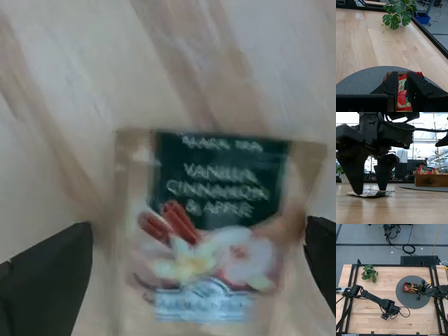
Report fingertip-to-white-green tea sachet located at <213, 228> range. 0.4 in
